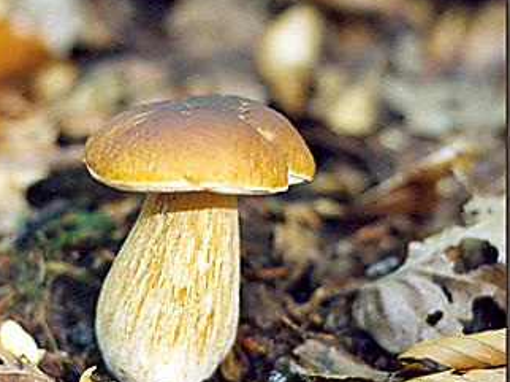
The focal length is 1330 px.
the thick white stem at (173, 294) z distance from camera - 0.425 m
